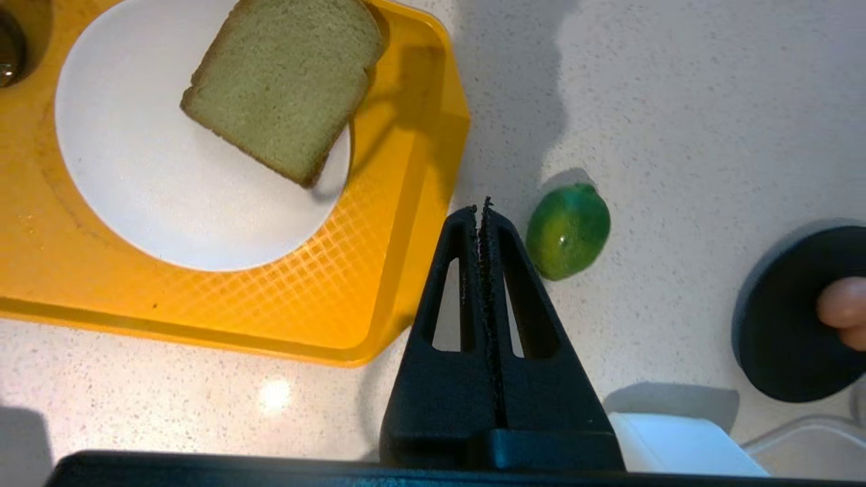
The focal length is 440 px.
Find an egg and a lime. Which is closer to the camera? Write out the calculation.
Egg: at (843, 312), depth ≈ 41.9 cm
Lime: at (567, 231), depth ≈ 33.8 cm
Compare the depths: 33.8 < 41.9
Answer: lime
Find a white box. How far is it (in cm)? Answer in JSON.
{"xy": [676, 443], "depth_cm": 39.6}
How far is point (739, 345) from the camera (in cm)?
44.9
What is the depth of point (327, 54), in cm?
30.2
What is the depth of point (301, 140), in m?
0.320
